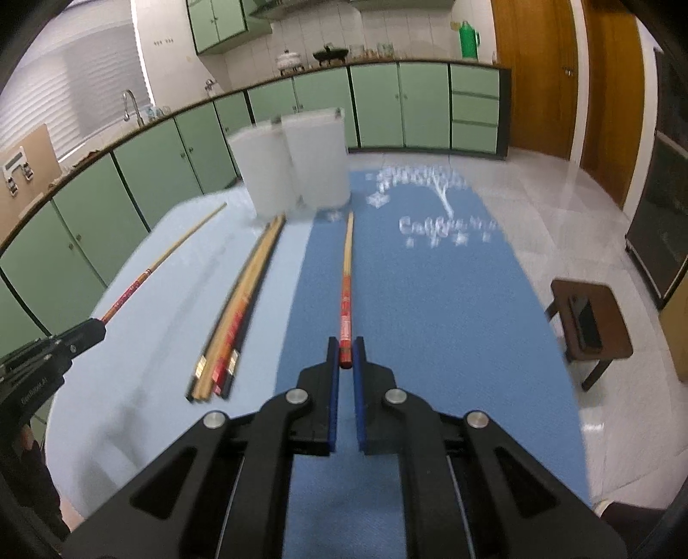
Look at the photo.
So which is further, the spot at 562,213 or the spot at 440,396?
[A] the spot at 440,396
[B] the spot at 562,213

[B] the spot at 562,213

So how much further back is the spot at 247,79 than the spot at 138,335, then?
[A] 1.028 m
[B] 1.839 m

[B] 1.839 m

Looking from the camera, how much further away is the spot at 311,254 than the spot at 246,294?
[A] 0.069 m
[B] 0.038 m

[B] 0.038 m

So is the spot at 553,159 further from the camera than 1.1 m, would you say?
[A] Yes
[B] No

[A] Yes

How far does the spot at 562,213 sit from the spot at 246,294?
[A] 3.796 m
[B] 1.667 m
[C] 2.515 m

[B] 1.667 m

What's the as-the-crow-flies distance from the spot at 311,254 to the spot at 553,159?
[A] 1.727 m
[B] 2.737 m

[B] 2.737 m

